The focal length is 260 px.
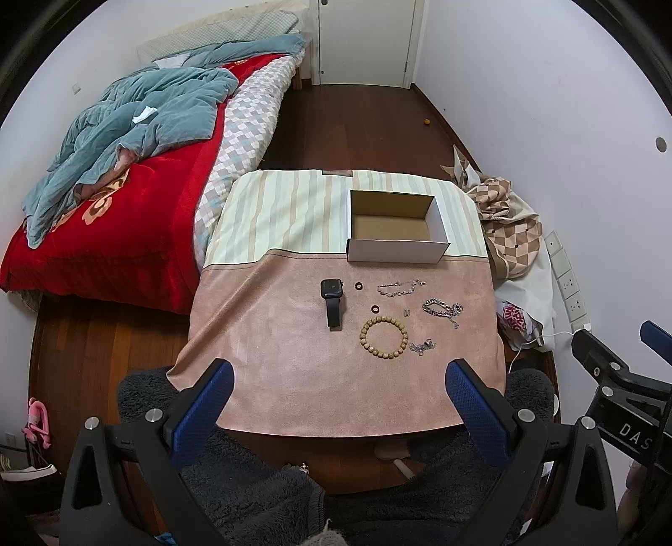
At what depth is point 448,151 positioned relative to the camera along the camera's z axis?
1.398 metres

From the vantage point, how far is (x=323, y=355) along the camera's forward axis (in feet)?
1.314

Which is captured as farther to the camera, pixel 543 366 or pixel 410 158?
pixel 410 158

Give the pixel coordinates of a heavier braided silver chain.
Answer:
(443, 311)

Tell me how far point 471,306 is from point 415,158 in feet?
3.931

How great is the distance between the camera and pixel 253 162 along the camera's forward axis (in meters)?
0.652

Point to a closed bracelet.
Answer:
(383, 338)

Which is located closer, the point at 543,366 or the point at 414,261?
the point at 414,261

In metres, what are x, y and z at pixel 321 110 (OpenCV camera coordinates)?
(-0.123, -1.283, 1.581)

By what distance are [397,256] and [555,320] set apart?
2.597 feet

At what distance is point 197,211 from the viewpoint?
486 mm

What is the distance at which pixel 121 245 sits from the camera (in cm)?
46.1

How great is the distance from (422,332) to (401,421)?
0.504ft

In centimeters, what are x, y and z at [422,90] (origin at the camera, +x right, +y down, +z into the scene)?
(75.0, -172.1, 170.2)

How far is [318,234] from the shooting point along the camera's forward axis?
503 millimetres

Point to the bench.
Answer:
(294, 378)

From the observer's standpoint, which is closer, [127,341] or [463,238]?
[463,238]

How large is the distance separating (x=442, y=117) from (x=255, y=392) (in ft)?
6.632

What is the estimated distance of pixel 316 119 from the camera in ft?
4.959

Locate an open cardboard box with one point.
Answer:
(395, 250)

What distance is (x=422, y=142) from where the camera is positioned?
142.2cm

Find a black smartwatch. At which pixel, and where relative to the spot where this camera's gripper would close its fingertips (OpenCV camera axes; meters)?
(332, 300), offset (-0.008, -0.011, 0.264)
